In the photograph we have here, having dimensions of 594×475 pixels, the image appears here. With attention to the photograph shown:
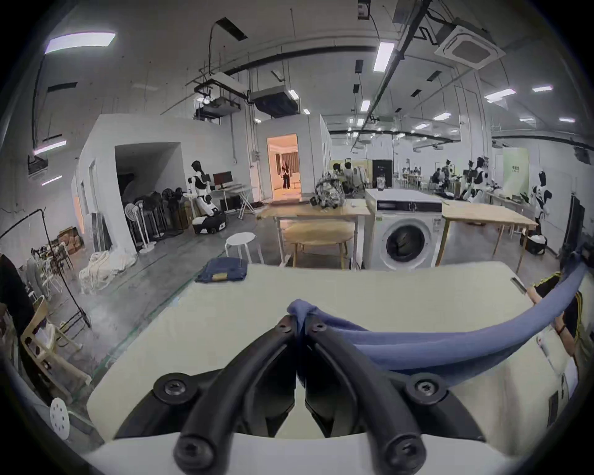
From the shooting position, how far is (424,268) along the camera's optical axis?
80.0cm

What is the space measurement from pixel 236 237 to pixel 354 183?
189.50 inches

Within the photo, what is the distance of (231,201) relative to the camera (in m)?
5.226

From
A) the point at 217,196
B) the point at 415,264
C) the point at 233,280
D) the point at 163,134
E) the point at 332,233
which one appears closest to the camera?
the point at 233,280

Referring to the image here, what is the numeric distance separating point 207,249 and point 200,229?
0.801 metres

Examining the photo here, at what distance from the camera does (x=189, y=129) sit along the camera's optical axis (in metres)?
3.755

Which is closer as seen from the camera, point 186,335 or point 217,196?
point 186,335

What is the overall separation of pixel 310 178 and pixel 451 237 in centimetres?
474.9

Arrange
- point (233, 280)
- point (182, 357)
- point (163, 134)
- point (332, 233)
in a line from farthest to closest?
point (163, 134)
point (332, 233)
point (233, 280)
point (182, 357)

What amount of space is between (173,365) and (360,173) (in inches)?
242.66

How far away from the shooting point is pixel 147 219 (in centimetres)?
347.6

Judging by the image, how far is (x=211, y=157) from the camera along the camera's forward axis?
477.1 centimetres

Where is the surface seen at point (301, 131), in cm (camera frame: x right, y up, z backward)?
(13.2, 371.7, -541.6)

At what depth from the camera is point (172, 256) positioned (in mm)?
2638

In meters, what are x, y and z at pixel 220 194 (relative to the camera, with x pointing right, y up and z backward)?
(-2.428, 1.385, -5.099)

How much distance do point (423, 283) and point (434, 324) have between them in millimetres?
272

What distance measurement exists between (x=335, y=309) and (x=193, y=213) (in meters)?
4.789

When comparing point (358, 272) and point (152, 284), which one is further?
point (152, 284)

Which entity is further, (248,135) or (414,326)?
(248,135)

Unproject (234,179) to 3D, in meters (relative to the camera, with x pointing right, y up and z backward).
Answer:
(-2.203, 2.059, -5.732)

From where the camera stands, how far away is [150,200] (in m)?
3.110

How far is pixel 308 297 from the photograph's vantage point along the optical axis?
72.9 centimetres

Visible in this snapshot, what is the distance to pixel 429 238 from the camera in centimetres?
120.1
